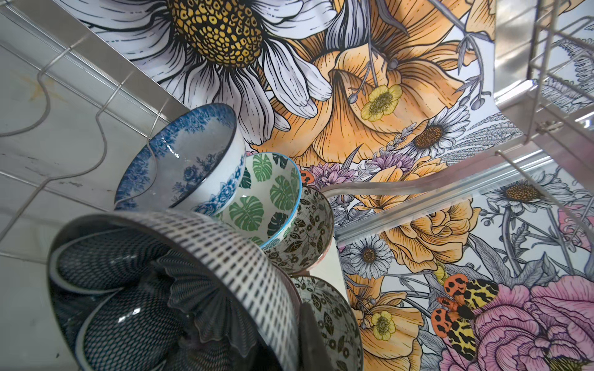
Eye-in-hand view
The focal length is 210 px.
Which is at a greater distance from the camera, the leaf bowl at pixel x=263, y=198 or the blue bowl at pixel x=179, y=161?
Farther: the leaf bowl
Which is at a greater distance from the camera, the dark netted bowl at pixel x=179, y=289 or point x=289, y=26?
Farther: point x=289, y=26
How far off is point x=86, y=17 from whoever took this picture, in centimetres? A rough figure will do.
Estimated at 23 cm.
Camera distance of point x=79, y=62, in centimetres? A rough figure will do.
Its depth is about 18 cm.
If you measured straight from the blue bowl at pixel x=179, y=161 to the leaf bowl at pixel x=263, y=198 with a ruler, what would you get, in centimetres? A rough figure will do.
Looks like 10 cm.
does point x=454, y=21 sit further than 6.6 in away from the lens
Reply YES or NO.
YES
